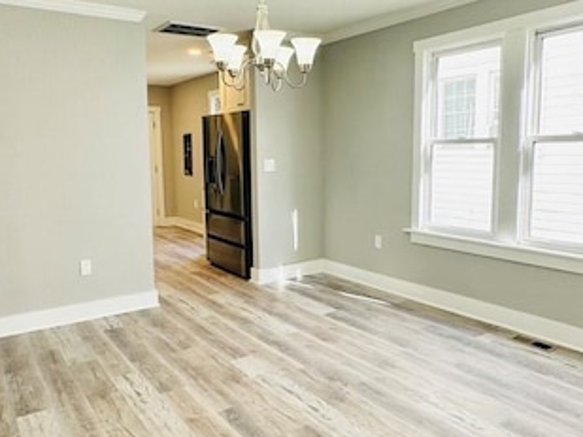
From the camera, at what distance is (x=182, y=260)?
623cm

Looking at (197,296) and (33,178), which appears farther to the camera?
(197,296)

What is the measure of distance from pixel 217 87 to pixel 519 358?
5.33 meters

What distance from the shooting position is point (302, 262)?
17.8ft

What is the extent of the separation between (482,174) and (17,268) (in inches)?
142

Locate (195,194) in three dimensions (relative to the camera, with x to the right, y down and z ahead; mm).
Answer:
(-1609, -397, 8248)

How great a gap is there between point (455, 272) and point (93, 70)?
3.30 meters

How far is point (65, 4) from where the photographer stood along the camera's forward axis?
3.65 metres

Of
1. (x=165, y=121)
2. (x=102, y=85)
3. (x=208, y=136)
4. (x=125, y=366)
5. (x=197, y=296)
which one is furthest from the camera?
(x=165, y=121)

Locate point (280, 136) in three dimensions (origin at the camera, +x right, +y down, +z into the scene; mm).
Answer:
(-131, -832, 5082)

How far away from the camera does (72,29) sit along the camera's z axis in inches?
147

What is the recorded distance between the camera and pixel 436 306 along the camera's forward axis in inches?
171

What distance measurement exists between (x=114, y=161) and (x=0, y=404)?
2001mm

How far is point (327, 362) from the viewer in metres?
3.24

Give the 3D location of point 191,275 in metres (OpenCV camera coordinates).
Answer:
(-1.11, 0.62, 5.50)

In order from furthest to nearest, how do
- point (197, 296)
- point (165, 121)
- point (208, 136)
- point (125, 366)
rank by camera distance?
point (165, 121) > point (208, 136) > point (197, 296) > point (125, 366)

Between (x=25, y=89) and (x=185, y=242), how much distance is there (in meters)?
4.10

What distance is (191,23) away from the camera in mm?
4383

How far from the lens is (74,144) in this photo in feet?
12.6

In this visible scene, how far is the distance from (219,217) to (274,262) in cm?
93

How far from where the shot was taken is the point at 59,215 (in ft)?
12.6

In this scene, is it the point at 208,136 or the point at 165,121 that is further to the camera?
the point at 165,121

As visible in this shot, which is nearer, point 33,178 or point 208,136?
point 33,178
